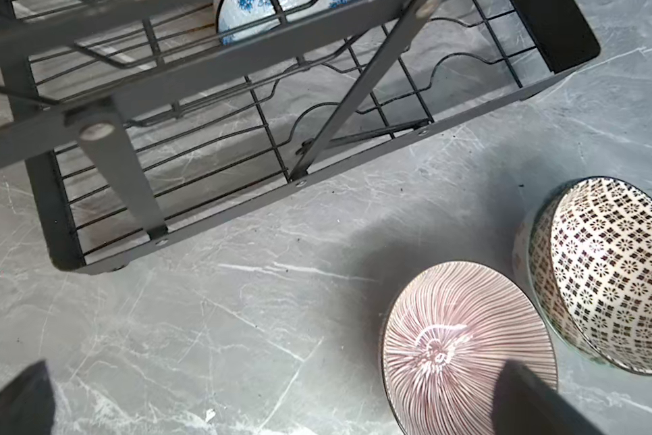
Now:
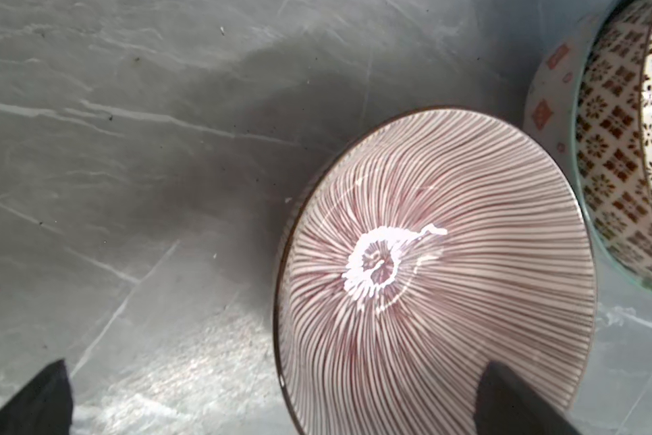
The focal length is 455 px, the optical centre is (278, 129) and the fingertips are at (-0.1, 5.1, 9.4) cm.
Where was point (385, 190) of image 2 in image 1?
[435, 306]
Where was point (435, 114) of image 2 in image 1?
[449, 264]
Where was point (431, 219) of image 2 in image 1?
[464, 323]
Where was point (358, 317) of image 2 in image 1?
[427, 384]
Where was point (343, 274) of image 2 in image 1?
[415, 357]
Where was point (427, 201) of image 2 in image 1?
[460, 313]
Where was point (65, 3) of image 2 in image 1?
[264, 214]
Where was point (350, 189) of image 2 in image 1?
[413, 305]
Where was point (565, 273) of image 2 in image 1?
[538, 351]
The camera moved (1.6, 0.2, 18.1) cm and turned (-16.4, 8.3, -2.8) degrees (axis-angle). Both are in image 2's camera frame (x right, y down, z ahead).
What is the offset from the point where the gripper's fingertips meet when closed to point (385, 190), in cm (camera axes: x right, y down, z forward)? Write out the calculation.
In image 1: (435, 306)
Lens distortion: small, but non-square pixels can throw off triangulation
Depth by eye: about 17.9 cm
Right of the camera = (x - centre x) * depth / focal length = (385 - 278) * 17.9 / 455 = 4.2 cm
Down from the camera = (y - centre y) * depth / focal length = (190 - 129) * 17.9 / 455 = 2.4 cm
From the fingertips = (right, down, depth) - fingertips = (4.2, 2.4, 17.9) - (-0.1, 5.1, 9.4) = (4.3, -2.7, 8.5) cm
Between the fingers? no
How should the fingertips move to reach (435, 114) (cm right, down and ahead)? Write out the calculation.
In image 1: (449, 264)
Lens distortion: small
Without the rotation = (449, 264) rotated by (16.4, -8.3, 2.8) degrees = (368, 133)
Disparity in x = 368 - 435 = -67 px
Pixels from centre = 368 - 278 = 90 px
Depth = (focal length * move right - pixels from centre * move ahead) / disparity = (455 * 1.6 - 90 * 18.1) / (-67) = (728 - 1629) / (-67) = -901 / (-67) = 13.4 cm
Right of the camera = (x - centre x) * depth / focal length = (435 - 278) * 13.4 / 455 = 4.6 cm
Down from the camera = (y - centre y) * depth / focal length = (114 - 129) * 13.4 / 455 = -0.4 cm
From the fingertips = (right, down, depth) - fingertips = (4.6, -0.4, 13.4) - (-0.1, 5.1, 9.4) = (4.7, -5.5, 4.0) cm
Between the fingers? no
